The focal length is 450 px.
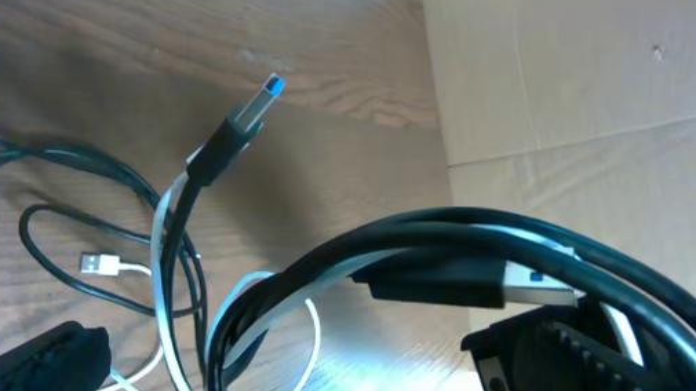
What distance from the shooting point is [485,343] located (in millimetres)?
175

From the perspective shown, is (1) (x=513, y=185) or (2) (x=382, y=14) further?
(1) (x=513, y=185)

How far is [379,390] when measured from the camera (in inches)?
23.57

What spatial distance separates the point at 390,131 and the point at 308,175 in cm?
24.2

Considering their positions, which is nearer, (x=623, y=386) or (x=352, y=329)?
(x=623, y=386)

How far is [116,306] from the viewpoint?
0.32 metres

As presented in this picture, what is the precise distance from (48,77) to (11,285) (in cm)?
14.6

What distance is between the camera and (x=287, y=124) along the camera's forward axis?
518mm

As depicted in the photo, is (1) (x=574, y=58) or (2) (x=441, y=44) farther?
(2) (x=441, y=44)

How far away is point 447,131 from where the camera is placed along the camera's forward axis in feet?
3.00

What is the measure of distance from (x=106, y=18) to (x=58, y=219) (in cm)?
16.8

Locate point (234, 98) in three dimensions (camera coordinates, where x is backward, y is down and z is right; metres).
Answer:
(-0.453, -0.100, -0.117)

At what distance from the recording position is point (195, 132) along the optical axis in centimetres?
40.5

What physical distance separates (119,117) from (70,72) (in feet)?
0.15

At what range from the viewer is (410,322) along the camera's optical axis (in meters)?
0.69

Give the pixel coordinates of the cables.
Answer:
(182, 237)

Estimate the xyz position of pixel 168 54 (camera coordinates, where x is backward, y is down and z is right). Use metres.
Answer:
(-0.391, -0.128, -0.162)

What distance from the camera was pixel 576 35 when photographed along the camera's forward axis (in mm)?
781
